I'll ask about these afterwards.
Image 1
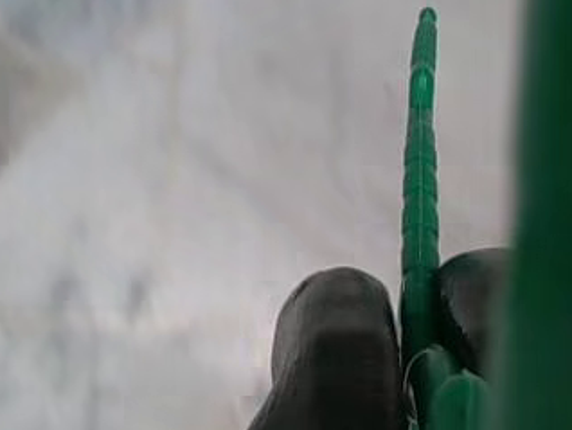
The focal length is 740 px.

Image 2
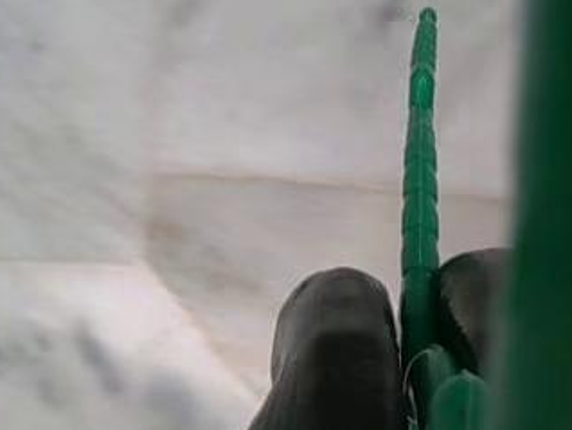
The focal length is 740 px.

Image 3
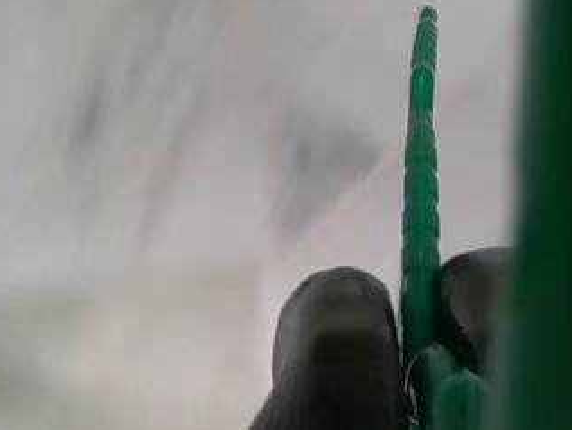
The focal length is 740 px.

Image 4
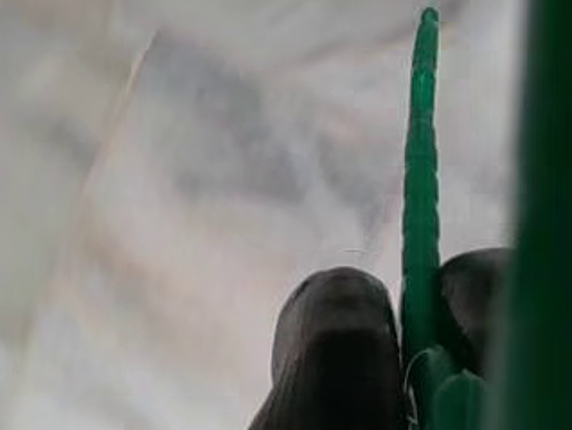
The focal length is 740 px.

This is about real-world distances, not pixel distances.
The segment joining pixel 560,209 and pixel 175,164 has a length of 61.3 centimetres.
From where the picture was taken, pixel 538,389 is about 8.0 centimetres away.
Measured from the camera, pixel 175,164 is 69.8 centimetres away.
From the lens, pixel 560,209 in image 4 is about 10.3 centimetres away.
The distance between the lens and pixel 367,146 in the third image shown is 66.3 centimetres.
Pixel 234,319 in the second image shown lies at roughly 67.6 centimetres from the camera.
